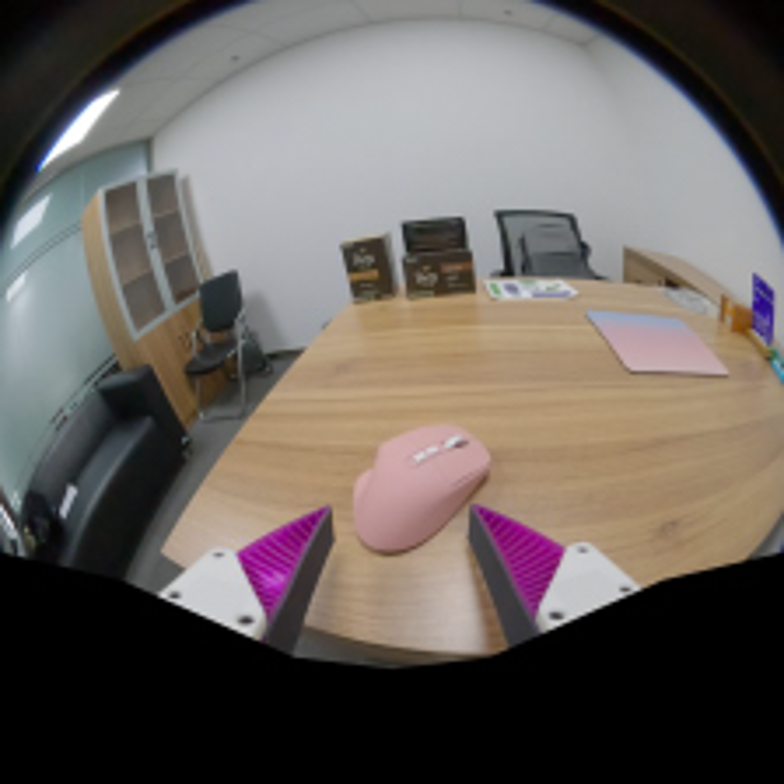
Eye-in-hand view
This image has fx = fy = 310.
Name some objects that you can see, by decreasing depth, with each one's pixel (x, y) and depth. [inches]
black office chair: [222, 334], 81.4 in
black office chair: [537, 243], 43.8 in
dark brown box: [369, 264], 24.9 in
dark brown box: [432, 274], 24.0 in
pink computer mouse: [421, 477], 8.5 in

